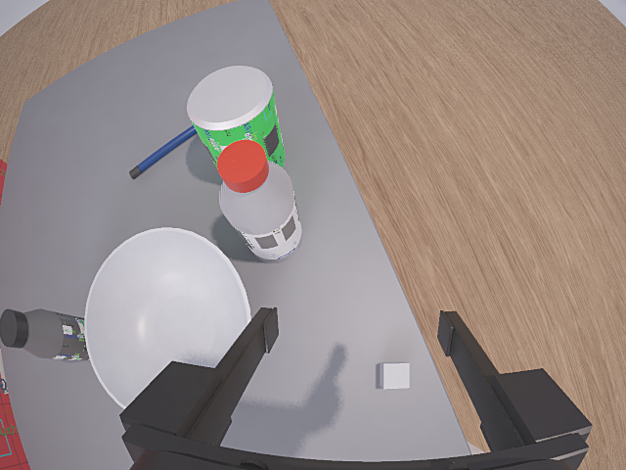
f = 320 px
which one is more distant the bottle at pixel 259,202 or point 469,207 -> point 469,207
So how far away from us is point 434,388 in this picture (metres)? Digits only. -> 0.258
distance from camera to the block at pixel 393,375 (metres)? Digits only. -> 0.245
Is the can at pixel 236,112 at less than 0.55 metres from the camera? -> Yes.
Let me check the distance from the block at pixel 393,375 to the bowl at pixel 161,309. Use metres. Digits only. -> 0.226
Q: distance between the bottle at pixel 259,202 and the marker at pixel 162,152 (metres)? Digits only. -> 0.218
